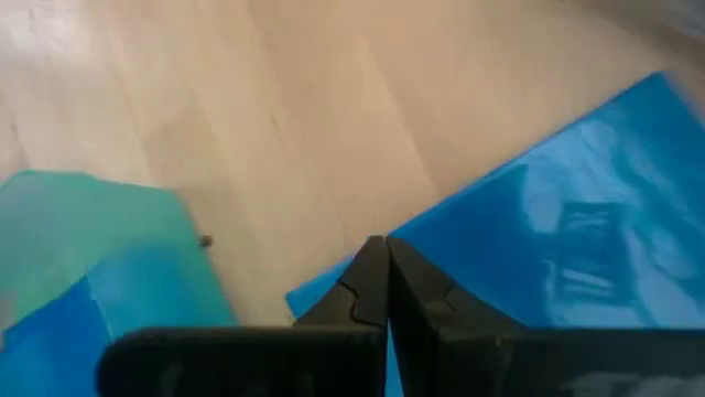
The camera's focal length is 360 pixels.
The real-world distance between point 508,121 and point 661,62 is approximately 53 mm.
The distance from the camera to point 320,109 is 165 mm.
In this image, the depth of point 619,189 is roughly 124 mm.
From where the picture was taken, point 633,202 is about 123 mm away.
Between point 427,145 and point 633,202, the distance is 76 mm.
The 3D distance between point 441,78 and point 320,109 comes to 55 mm.
